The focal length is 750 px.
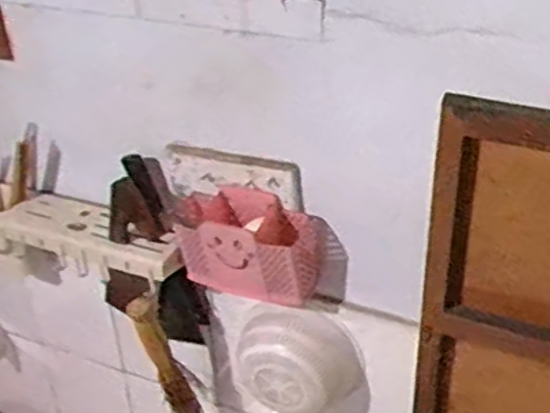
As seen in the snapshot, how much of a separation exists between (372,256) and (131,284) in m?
0.364

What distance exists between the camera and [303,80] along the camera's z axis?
0.949 m

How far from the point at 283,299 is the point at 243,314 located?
15.1 centimetres

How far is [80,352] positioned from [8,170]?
16.72 inches

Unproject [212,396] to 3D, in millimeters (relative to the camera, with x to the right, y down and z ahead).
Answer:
(-111, 336, 1331)

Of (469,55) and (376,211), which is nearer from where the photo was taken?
(469,55)

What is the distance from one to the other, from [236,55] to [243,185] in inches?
7.87

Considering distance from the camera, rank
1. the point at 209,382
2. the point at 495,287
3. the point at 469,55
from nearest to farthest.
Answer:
the point at 469,55 < the point at 495,287 < the point at 209,382

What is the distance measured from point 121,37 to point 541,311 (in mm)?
659

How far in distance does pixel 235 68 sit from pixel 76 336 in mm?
710

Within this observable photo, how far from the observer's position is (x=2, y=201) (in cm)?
126.5

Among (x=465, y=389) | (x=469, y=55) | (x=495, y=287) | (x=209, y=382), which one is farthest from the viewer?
(x=209, y=382)

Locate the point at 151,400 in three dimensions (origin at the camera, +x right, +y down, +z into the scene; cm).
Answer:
(-24.4, 38.2, 148.0)

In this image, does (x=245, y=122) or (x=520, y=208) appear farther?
(x=245, y=122)

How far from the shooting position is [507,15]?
79.8cm

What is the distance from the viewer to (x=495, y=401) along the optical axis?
103.9 centimetres

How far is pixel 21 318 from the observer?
1.464 m

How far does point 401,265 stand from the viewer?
110.6cm

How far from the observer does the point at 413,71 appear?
0.891 m

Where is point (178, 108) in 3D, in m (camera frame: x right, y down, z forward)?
(-0.143, -0.146, 1.115)

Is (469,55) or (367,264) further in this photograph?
(367,264)

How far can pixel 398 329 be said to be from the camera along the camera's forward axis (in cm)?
112.8

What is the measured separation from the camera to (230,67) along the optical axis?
3.247ft
